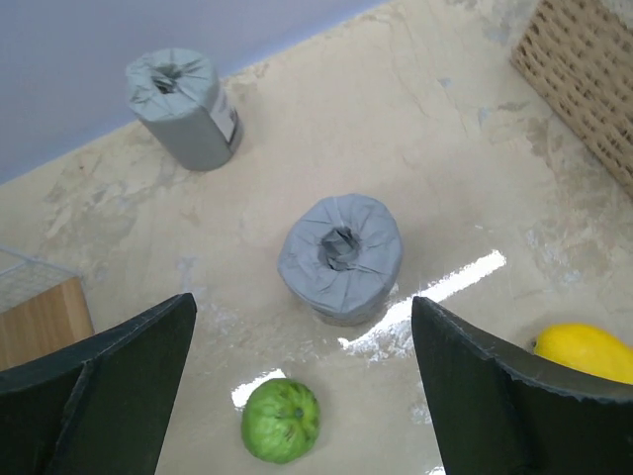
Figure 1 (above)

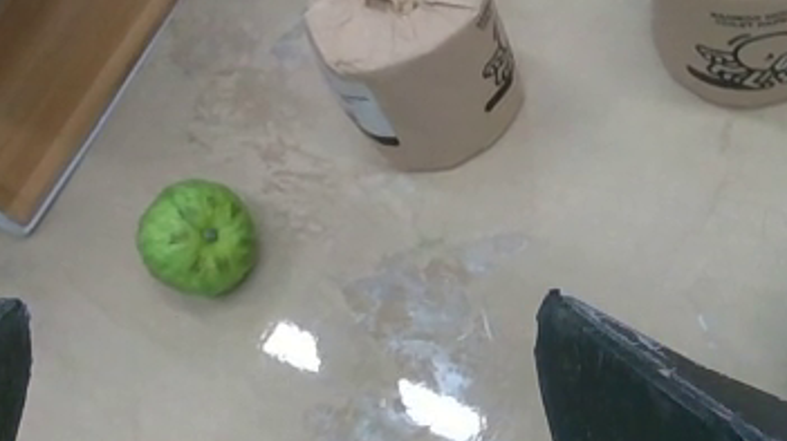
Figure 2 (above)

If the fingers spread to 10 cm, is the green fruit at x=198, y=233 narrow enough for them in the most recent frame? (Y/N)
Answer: Y
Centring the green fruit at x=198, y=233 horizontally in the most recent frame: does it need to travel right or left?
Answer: right
